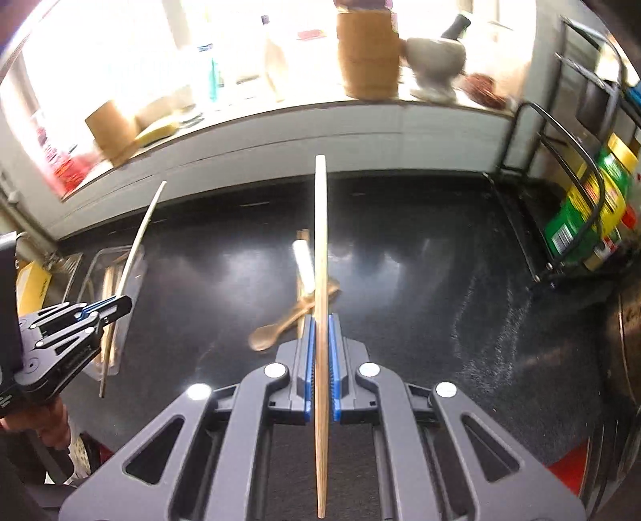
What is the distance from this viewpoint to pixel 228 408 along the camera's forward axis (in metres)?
0.061

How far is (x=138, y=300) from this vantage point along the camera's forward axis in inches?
14.52

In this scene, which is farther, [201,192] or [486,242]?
[201,192]

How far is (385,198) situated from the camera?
16.44 inches

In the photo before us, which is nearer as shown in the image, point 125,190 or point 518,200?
point 518,200

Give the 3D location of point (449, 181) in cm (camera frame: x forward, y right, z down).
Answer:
(39.2, 23.5, -14.9)

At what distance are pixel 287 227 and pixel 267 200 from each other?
82mm

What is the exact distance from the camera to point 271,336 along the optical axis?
1.019ft

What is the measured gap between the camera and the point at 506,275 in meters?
0.307

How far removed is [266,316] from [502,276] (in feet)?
1.187

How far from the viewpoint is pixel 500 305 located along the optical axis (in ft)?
0.937

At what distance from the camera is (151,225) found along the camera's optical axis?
47.9cm

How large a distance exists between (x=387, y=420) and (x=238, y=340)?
0.979 ft

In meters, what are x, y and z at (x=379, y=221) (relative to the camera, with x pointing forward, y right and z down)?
(0.391, 0.094, -0.067)

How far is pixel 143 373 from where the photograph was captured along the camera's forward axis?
0.293 meters

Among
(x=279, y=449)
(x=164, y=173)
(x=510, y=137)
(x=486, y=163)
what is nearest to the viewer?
(x=279, y=449)

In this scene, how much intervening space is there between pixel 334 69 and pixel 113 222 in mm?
641

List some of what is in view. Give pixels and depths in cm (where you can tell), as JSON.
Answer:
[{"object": "windowsill", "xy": [281, 105], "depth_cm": 31.5}, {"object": "wire rack", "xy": [561, 161]}]
